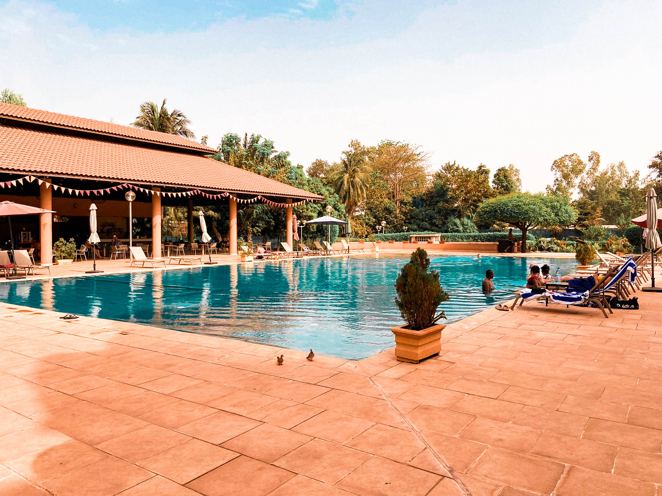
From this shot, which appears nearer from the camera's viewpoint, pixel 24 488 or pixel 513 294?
pixel 24 488

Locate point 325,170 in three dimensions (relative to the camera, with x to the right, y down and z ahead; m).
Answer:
(-0.78, -10.18, 57.84)

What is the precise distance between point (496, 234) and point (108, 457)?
3397 cm

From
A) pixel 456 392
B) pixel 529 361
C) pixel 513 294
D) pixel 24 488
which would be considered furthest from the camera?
pixel 513 294

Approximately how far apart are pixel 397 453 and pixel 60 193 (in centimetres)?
2496

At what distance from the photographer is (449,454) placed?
8.95 ft

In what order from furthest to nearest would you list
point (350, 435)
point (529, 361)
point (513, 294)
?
point (513, 294), point (529, 361), point (350, 435)

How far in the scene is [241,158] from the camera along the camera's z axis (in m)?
31.0

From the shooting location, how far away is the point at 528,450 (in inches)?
109

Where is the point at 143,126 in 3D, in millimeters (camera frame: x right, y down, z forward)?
(-16127, -10450, 38031)

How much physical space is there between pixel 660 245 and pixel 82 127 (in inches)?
922

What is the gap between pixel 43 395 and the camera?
3.87 meters

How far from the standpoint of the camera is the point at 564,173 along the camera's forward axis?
210 ft

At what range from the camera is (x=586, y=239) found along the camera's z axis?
32250 mm

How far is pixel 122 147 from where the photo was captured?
22719 mm

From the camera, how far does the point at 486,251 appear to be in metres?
31.8

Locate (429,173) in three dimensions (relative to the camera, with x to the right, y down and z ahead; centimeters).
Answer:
(1086, -828, 4891)

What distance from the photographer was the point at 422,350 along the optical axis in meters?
4.76

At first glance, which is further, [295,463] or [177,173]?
[177,173]

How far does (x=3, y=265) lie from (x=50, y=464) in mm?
14460

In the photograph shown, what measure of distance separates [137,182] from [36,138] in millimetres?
5220

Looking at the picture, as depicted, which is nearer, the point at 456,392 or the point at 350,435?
the point at 350,435

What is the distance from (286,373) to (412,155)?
46.5m
